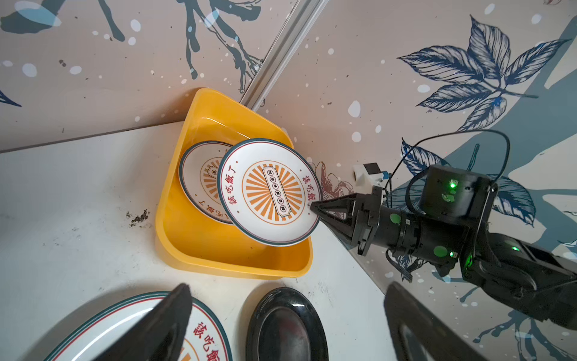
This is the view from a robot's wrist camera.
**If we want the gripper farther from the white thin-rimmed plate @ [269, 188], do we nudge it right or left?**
right

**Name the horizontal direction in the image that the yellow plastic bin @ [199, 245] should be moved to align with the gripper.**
right

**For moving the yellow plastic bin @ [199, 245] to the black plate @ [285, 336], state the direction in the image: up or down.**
down

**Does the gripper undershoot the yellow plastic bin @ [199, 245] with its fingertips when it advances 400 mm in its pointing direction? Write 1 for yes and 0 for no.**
0

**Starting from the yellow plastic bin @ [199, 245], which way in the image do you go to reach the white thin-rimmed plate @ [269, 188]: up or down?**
up

